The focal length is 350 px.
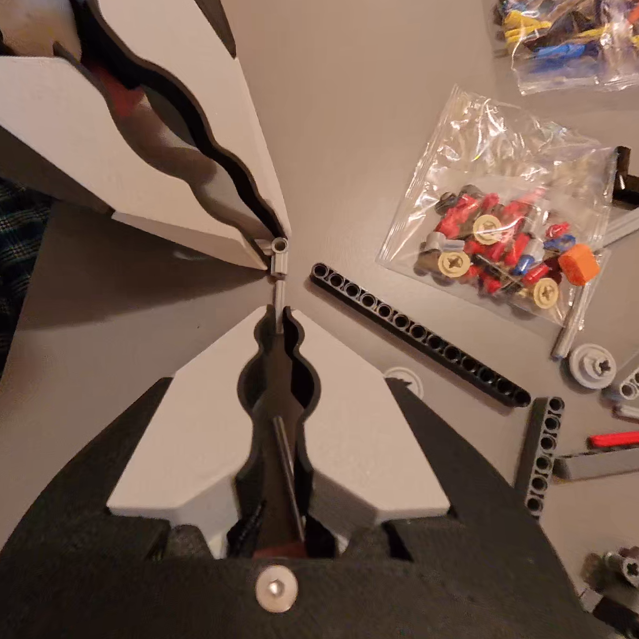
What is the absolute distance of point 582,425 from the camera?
0.522 feet

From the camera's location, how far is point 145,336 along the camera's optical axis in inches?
5.77

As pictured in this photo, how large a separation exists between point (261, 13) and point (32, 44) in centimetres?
13.1

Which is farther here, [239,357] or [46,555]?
[239,357]

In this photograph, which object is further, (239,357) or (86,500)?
(239,357)

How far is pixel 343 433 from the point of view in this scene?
7.8 cm

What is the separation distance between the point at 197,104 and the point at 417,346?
0.397 ft

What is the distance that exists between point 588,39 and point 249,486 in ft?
0.842

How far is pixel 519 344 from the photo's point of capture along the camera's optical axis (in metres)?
0.165

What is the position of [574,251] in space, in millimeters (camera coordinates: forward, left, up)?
(159, -102, 26)

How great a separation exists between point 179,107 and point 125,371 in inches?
4.02

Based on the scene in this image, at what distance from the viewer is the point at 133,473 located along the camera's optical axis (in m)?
0.063

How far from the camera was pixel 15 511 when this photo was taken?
123 mm

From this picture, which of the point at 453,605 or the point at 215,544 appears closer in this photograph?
the point at 453,605

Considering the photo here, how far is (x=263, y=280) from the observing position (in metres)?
0.159

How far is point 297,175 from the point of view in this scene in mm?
174

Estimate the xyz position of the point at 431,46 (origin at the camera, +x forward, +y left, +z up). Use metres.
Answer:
(0.199, -0.055, 0.138)

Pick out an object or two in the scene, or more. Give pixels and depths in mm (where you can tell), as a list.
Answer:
- connector (276,257): 154 mm
- thin grey axle (278,298)
